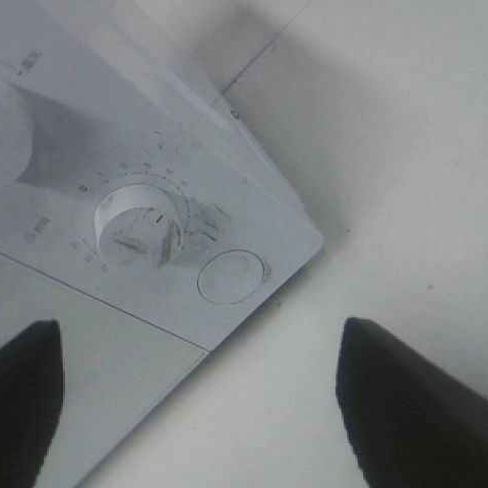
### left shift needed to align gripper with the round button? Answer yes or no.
no

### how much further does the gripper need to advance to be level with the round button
0.132 m

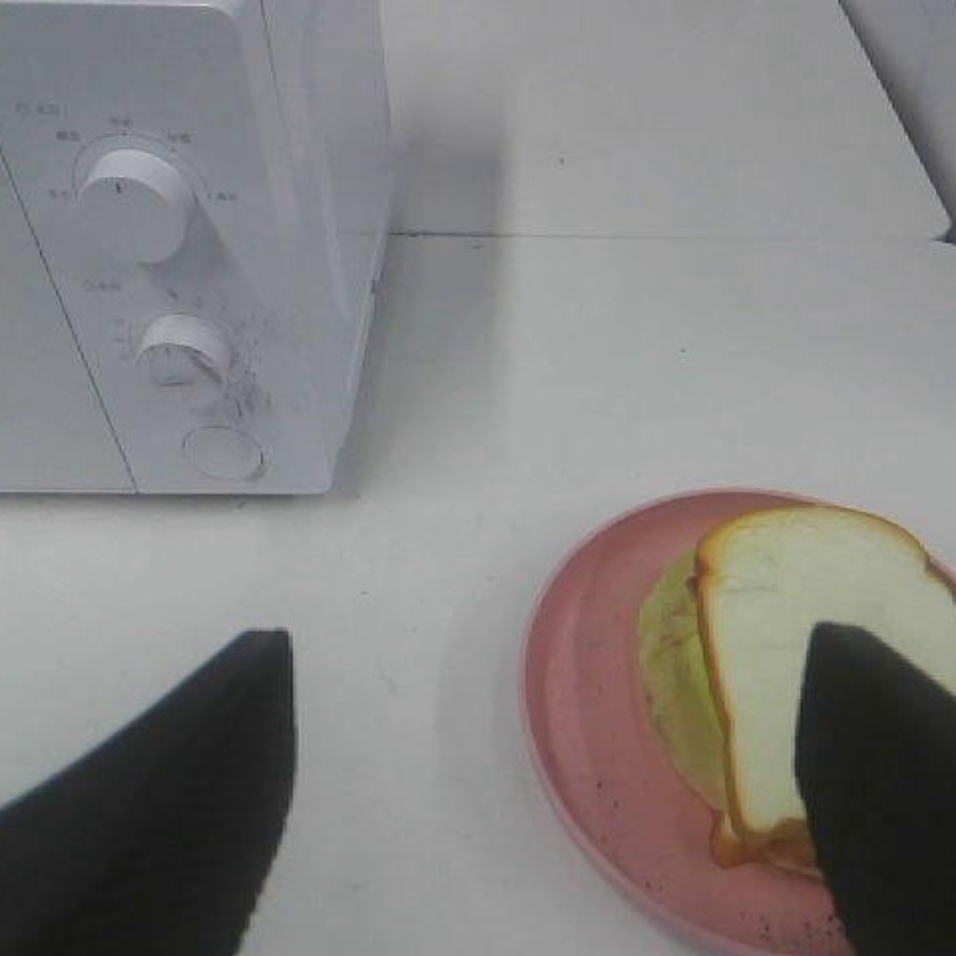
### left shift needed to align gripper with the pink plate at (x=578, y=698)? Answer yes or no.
no

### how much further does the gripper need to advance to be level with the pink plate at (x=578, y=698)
0.258 m

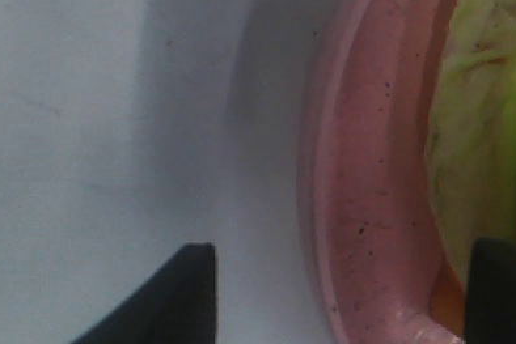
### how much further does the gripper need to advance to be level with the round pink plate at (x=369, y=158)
0.066 m

